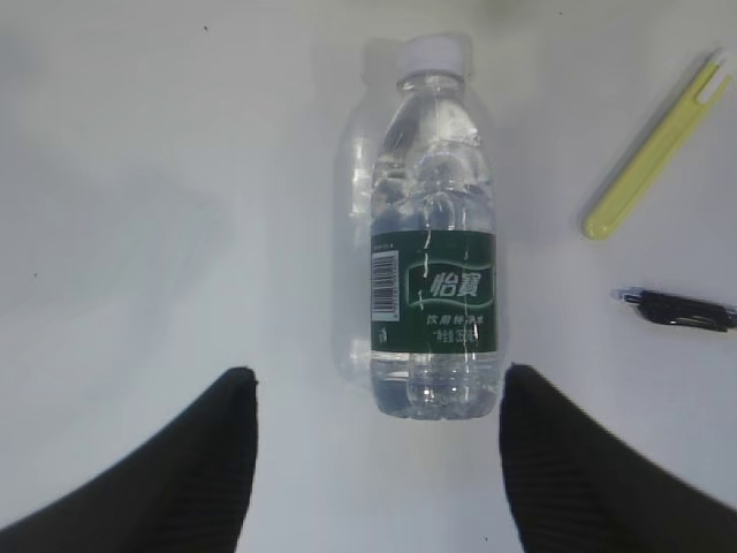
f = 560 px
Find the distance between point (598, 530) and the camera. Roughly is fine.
7 centimeters.
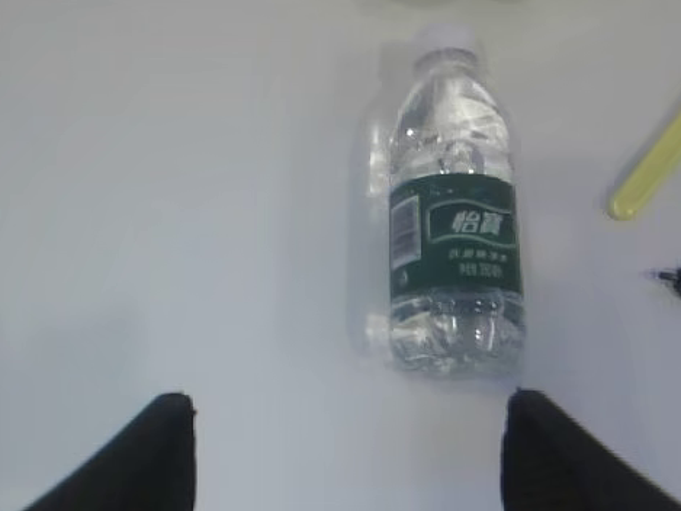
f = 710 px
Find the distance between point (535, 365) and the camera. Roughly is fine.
35 centimeters.
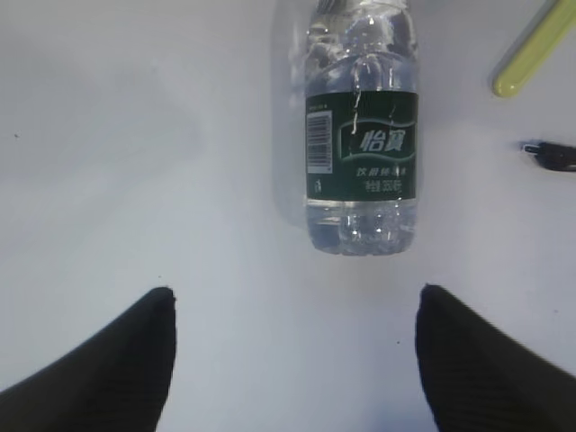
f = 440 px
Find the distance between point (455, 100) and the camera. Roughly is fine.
27 centimeters.
